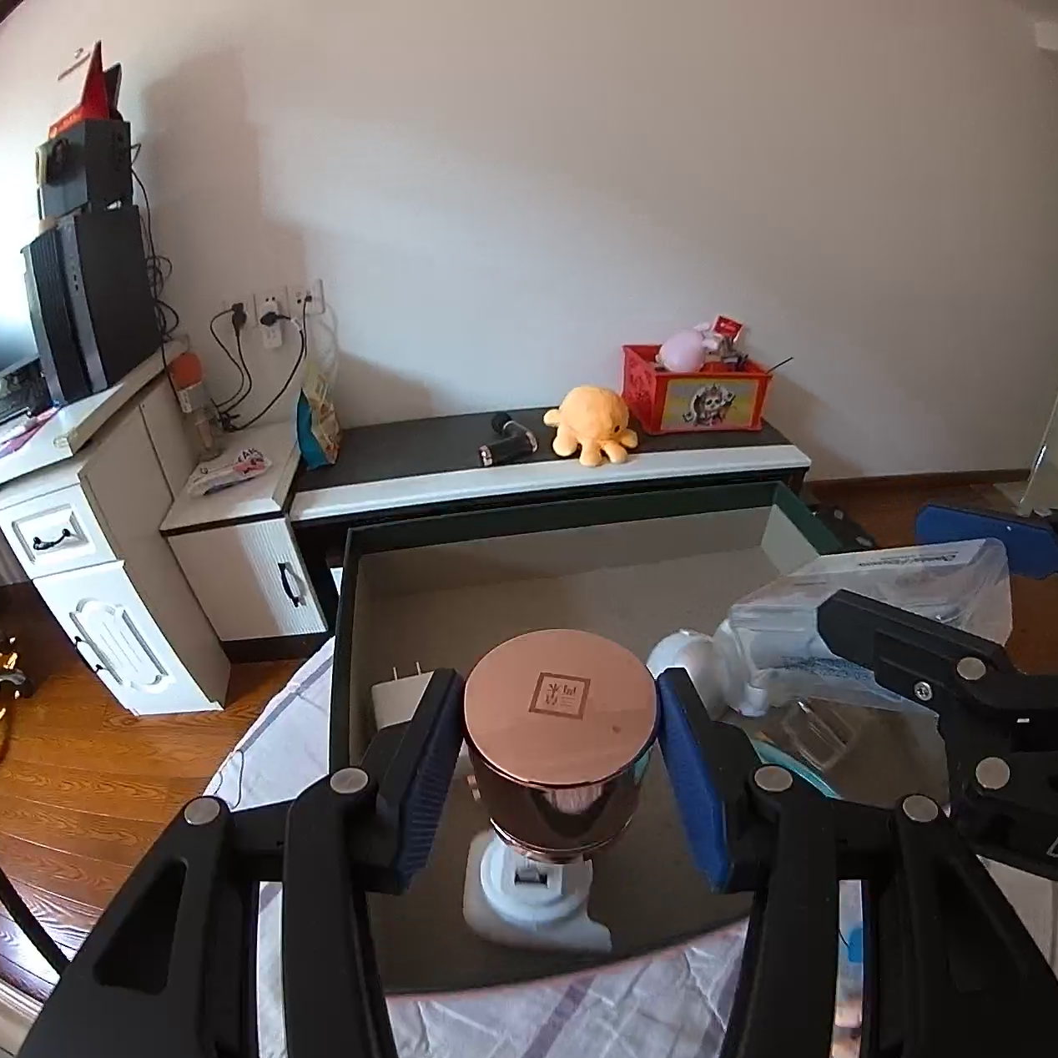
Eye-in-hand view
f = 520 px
If the camera may only move in a straight line, which of the rose-gold metal canister or the white plug adapter is the shorter trip to bump?
the rose-gold metal canister
With x growing to the right, is centre_x minus the flosser box at pixel <859, 573>'s x less than zero?
yes
